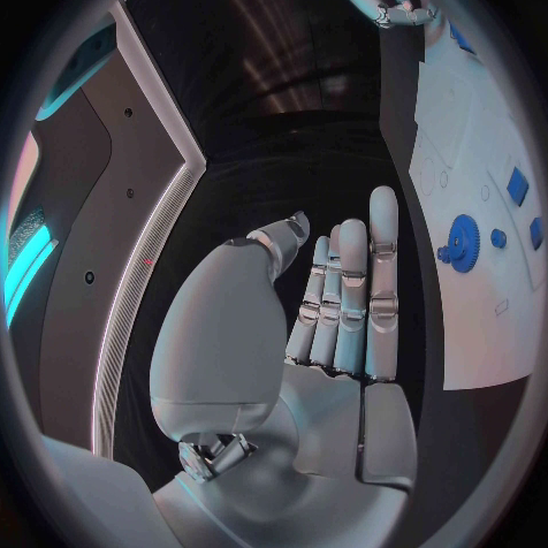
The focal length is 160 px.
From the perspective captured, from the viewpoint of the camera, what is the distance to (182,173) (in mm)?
1450

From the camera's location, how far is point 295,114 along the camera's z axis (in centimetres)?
106.2

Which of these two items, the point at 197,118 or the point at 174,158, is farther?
the point at 174,158

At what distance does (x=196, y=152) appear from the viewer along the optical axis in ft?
5.134

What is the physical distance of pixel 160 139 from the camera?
4.262 feet

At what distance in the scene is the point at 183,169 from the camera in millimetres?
1473

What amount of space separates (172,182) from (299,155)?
1388 millimetres

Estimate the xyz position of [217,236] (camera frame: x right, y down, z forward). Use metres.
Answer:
(-0.397, -0.209, 1.039)

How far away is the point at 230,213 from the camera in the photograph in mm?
1073

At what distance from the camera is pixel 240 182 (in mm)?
1176

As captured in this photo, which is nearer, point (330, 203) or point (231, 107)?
point (330, 203)

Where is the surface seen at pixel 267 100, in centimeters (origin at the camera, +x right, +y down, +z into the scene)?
(-6.0, -119.5, 103.6)

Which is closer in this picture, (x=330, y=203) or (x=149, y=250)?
(x=330, y=203)

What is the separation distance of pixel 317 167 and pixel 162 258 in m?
1.442

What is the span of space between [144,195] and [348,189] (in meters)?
1.824

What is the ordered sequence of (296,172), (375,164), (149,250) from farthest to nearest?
(149,250)
(296,172)
(375,164)

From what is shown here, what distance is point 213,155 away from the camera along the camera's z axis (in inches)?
65.01

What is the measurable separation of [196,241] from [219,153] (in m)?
1.063

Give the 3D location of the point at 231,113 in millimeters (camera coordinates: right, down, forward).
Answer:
(-434, -1310, 1247)

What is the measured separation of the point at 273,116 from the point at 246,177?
571mm

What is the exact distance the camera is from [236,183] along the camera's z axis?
1192 mm

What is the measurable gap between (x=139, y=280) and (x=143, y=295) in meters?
0.119

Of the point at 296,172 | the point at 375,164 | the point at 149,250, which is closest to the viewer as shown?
the point at 375,164
